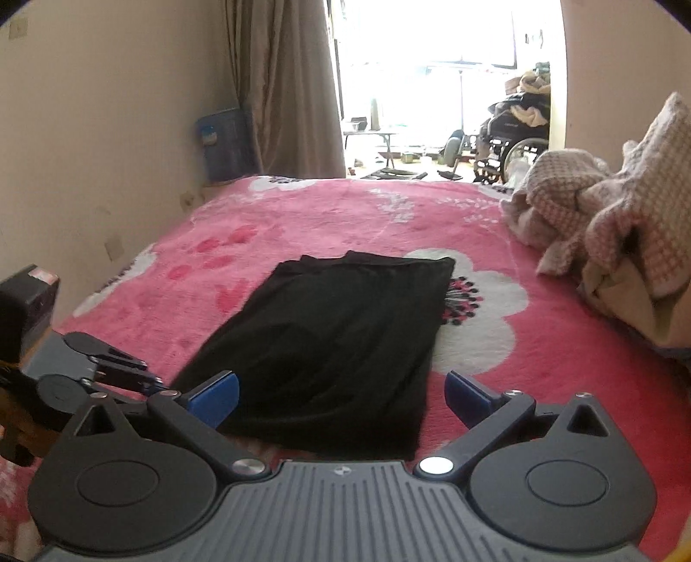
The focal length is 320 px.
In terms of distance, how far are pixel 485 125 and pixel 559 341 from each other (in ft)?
6.86

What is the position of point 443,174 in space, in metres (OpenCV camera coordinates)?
(0.732, -0.899, 2.197)

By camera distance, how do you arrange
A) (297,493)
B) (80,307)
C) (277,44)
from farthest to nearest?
(277,44) > (80,307) > (297,493)

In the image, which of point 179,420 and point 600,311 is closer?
point 179,420

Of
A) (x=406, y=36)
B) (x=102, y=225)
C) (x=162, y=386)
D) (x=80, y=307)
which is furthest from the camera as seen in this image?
(x=406, y=36)

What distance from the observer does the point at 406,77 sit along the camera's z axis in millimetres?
2647

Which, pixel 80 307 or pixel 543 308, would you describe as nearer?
pixel 543 308

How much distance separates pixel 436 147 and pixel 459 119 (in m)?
0.39

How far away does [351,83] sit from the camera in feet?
7.49

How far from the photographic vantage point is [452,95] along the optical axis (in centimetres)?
263.0

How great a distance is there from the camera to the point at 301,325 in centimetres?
29.6

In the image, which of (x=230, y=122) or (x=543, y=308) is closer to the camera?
(x=543, y=308)

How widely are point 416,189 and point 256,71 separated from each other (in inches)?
51.27

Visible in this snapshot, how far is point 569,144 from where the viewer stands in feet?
4.00

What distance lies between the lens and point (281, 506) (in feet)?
0.15

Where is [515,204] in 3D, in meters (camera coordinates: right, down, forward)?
(0.309, -0.165, 0.507)

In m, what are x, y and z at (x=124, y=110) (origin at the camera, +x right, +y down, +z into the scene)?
(-0.989, -0.833, 1.012)

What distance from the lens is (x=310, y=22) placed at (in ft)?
3.90

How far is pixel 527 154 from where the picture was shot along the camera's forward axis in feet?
5.62

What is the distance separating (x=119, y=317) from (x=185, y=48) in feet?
5.45

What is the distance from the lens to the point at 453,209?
1.922 feet

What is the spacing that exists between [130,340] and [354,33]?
3.30 meters

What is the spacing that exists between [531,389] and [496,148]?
213.4 centimetres
